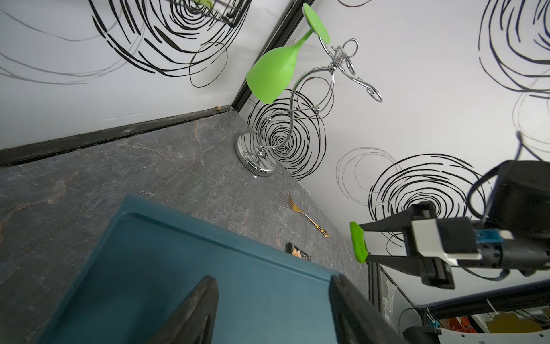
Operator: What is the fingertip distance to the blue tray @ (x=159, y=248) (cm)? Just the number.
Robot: 7
